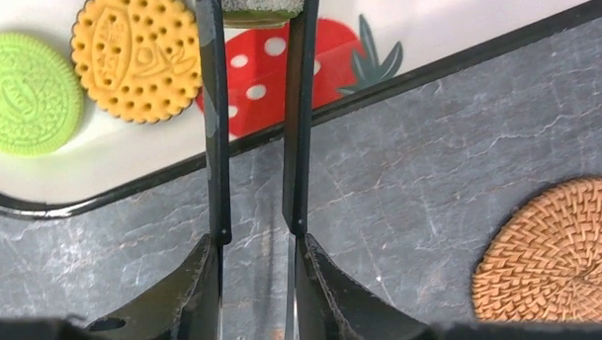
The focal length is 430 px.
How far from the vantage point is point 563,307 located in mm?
218

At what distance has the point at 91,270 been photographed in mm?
181

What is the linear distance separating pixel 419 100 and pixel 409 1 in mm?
39

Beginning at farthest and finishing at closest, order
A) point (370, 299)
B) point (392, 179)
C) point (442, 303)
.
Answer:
1. point (442, 303)
2. point (392, 179)
3. point (370, 299)

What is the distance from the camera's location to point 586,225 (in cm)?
20.8

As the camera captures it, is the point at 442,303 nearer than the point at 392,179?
No

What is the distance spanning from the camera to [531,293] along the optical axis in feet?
0.69

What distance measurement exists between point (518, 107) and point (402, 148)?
0.05m

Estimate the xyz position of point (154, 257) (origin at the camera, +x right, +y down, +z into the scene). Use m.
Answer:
(-0.065, 0.039, 0.184)

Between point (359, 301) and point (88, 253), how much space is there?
140mm

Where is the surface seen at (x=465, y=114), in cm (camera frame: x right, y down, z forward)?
(6.9, -2.3, 19.0)

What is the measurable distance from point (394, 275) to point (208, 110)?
128mm

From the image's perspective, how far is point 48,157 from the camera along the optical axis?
0.16m

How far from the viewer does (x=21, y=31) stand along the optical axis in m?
0.15

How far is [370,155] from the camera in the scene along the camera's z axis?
0.616 feet

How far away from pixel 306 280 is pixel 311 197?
88mm

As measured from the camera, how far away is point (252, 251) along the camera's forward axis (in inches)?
7.51

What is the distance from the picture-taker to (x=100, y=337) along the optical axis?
0.04 m

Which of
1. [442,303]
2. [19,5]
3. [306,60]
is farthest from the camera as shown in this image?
[442,303]

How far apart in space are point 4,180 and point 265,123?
0.334 ft

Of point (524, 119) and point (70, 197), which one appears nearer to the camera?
point (70, 197)

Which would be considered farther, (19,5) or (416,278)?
(416,278)

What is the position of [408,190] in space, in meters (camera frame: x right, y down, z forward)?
(0.048, 0.009, 0.195)
